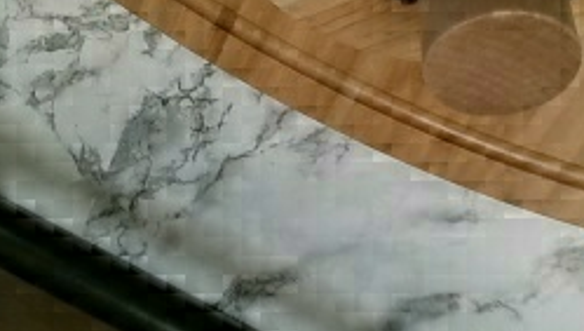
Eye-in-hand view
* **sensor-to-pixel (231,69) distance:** 11.8 in
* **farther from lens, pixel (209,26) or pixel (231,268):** pixel (231,268)
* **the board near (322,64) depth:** 11.5 in
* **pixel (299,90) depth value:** 11.7 in
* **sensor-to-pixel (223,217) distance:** 13.9 in
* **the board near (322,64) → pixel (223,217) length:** 3.9 in
